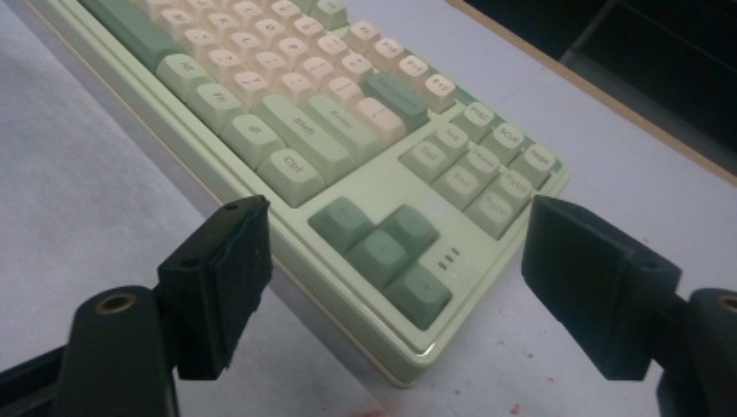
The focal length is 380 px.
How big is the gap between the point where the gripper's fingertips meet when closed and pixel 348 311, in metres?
0.04

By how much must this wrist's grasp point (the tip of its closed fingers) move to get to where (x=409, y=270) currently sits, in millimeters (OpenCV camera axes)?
(6, 15, 22)

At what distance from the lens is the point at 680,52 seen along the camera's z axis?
1.21 meters

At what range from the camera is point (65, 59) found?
0.18 m

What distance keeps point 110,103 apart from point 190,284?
0.16 m

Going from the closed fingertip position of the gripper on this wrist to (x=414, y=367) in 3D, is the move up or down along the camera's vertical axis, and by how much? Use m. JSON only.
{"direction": "down", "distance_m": 0.046}

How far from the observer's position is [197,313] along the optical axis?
66 millimetres

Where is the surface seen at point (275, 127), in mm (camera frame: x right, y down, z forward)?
(-40, -35, 163)

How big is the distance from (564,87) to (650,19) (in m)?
1.24

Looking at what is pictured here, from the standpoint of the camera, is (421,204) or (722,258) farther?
(722,258)

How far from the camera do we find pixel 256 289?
0.289 ft

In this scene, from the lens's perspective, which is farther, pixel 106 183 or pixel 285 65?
pixel 285 65

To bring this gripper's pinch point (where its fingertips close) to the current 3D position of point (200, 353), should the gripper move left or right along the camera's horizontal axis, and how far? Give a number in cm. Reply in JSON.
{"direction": "left", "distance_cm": 3.9}

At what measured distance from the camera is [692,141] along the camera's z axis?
1.30 metres

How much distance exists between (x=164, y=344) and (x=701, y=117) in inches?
66.34

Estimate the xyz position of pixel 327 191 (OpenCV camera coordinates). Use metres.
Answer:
(-0.016, -0.007, 0.154)

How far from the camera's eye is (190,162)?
0.16 metres

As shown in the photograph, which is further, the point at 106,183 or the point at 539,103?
the point at 539,103

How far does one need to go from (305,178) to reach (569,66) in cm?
160.4

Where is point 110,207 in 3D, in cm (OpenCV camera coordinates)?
(-9.9, 0.0, 14.5)

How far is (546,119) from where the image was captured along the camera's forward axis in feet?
1.01

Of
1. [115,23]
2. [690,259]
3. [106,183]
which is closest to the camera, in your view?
[106,183]

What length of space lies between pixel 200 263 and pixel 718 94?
1.66 metres

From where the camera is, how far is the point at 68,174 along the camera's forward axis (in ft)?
0.48

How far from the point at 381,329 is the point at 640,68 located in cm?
158.9

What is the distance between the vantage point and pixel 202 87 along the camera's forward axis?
0.16 meters

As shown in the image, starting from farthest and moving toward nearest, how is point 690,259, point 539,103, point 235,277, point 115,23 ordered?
point 539,103 → point 690,259 → point 115,23 → point 235,277
